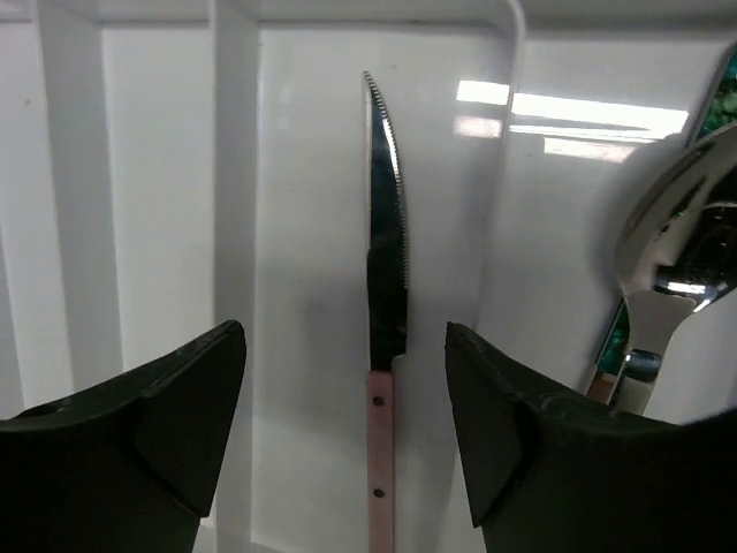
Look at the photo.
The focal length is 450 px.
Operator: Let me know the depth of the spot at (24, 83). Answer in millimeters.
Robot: 217 mm.
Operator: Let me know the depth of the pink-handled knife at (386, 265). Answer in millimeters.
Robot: 183 mm.
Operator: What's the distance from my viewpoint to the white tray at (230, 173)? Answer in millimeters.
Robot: 192 mm.
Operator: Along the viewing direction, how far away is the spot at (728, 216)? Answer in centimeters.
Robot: 12.3 cm.
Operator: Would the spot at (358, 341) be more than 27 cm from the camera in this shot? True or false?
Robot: False.
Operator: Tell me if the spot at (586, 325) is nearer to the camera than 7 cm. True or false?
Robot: False.
